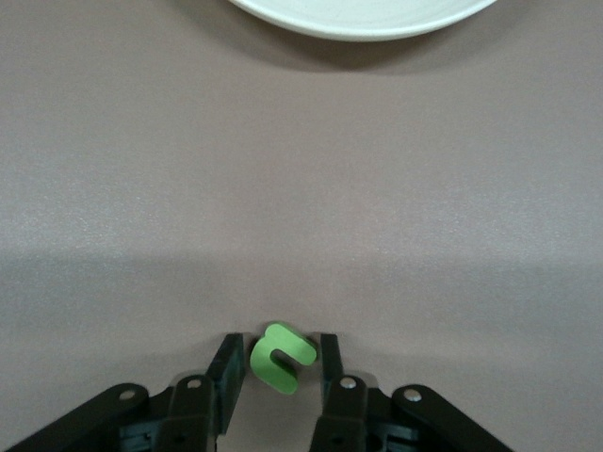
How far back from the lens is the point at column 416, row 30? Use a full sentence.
The camera is separated from the point at column 416, row 30 by 14.6 cm.
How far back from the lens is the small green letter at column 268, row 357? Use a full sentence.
The camera is separated from the small green letter at column 268, row 357 by 15.1 cm.
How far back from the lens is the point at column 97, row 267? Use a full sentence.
The camera is separated from the point at column 97, row 267 by 15.8 cm.
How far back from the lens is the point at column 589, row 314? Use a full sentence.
The camera is separated from the point at column 589, row 314 by 16.6 cm.
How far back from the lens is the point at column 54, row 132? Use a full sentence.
The camera is separated from the point at column 54, row 132 by 16.1 cm.
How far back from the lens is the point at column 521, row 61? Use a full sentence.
The camera is separated from the point at column 521, row 61 by 17.3 cm.
